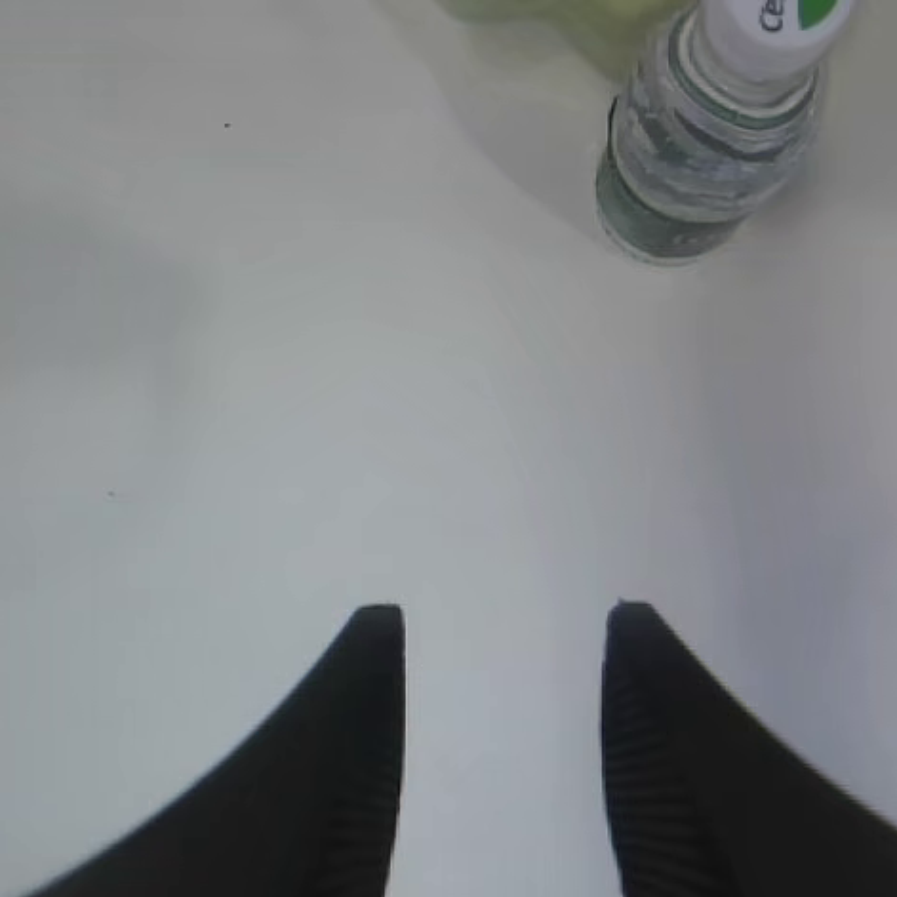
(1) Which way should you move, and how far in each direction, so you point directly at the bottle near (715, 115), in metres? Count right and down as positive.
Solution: [0.058, -0.063]
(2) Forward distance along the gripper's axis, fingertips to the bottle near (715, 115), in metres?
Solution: 0.166
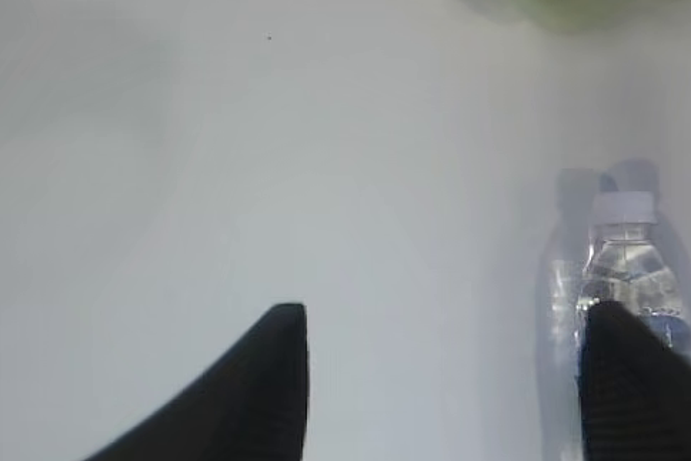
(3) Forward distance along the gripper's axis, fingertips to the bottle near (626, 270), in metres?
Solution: 0.230
